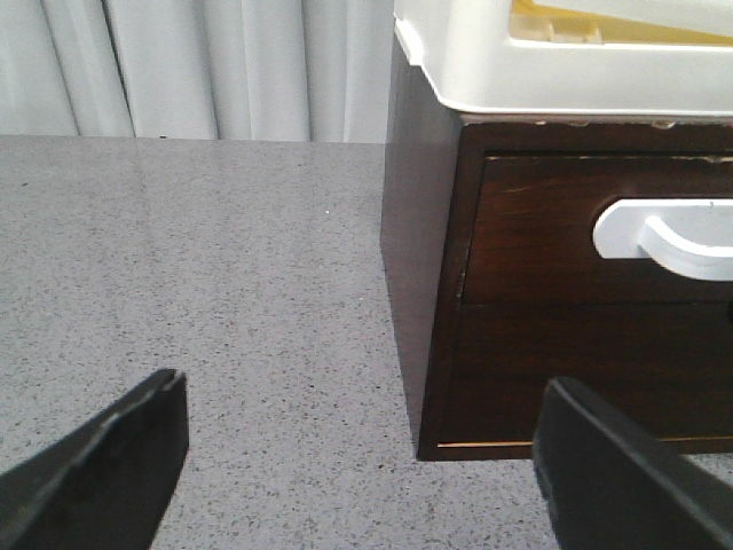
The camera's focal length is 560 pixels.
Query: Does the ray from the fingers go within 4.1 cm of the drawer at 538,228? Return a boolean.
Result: False
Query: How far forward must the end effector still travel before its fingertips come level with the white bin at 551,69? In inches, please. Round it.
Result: 6 in
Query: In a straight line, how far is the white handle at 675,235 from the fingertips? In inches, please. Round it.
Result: 7 in
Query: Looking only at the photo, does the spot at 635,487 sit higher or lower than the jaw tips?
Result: Lower
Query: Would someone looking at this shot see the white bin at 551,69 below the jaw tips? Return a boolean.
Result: False
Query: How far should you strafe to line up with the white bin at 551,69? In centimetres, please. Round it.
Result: Right by 8 cm
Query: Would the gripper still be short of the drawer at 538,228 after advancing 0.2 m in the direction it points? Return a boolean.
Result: False
